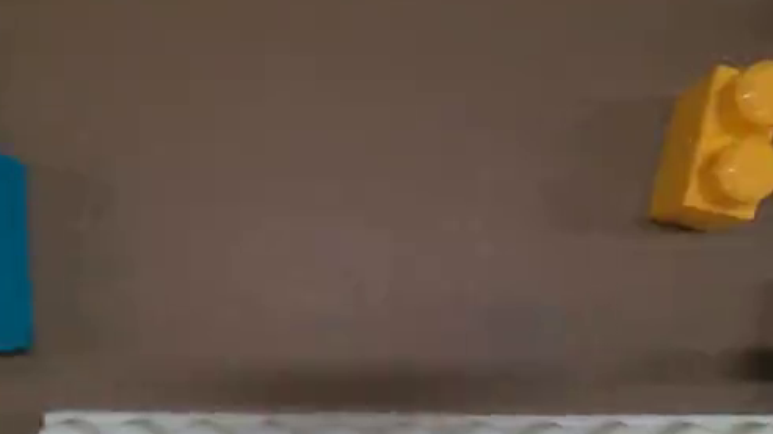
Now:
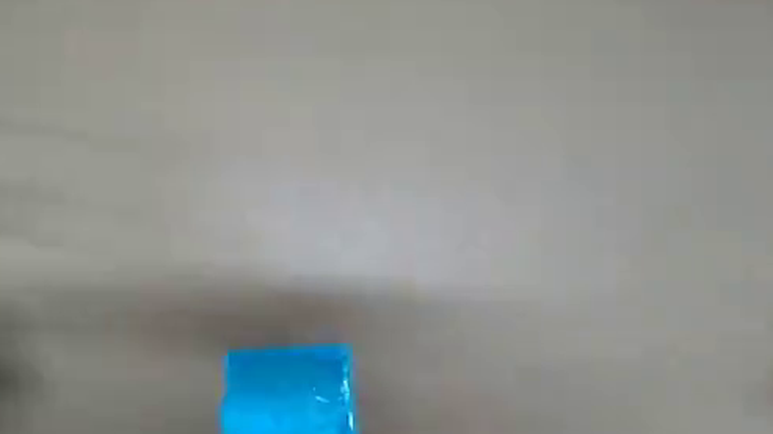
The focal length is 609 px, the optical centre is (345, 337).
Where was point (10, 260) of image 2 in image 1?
out of view
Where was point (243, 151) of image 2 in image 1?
[27, 54]
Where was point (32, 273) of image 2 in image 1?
out of view
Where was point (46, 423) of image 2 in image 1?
out of view
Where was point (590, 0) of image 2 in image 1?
out of view
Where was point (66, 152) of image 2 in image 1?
out of view
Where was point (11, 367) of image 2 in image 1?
out of view
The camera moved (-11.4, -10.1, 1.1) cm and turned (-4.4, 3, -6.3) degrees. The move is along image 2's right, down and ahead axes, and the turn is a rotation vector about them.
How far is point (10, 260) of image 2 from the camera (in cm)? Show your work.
Match in image 1: out of view, so can't triangulate
Estimated depth ~ 27.7 cm
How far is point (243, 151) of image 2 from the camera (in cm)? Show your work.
Match in image 1: (27, 54)
Lens distortion: small
With the camera's turn undone = (27, 54) rotated by (4.4, -3, 6.3) degrees = (9, -53)
Parallax in x = 9 - 243 = -234 px
Pixels from centre = 9 - 345 = -336 px
Depth = (focal length * move right - pixels from centre * move ahead) / parallax = (609 * (-11.4) - (-336) * 1.1) / (-234) = (-6942.6 - (-369.6)) / (-234) = -6573 / (-234) = 28.1 cm
